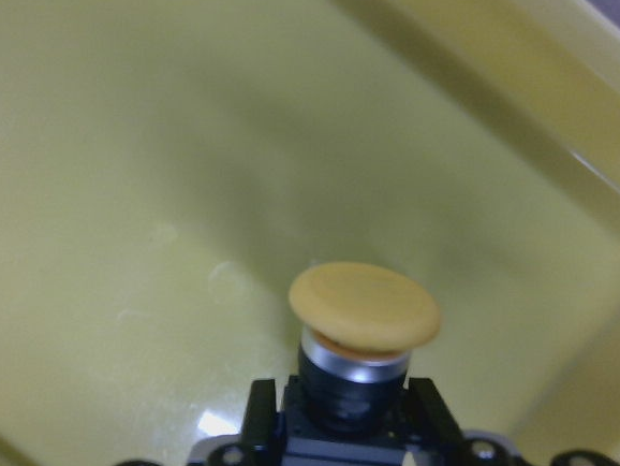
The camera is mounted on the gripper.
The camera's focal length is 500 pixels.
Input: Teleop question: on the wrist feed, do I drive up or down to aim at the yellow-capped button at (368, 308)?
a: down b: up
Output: b: up
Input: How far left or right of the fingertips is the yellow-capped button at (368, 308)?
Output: right 0.4 cm
